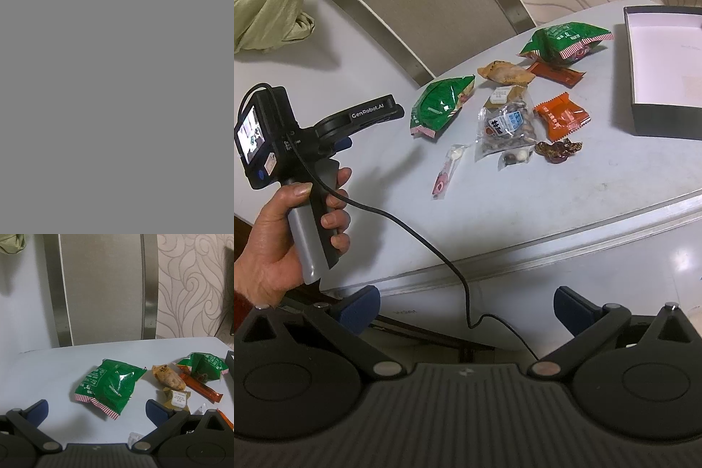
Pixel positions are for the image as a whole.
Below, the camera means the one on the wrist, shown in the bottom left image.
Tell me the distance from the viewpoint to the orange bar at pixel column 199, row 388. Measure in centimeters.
About 29.4 centimeters

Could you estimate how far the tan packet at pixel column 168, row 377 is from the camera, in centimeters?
About 30.2 centimeters

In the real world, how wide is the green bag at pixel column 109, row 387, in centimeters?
About 8.9 centimeters

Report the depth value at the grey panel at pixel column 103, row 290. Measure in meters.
About 0.497 meters

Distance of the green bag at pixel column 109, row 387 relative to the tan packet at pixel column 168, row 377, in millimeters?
About 130 millimeters

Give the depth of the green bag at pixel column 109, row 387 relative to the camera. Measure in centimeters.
About 27.5 centimeters

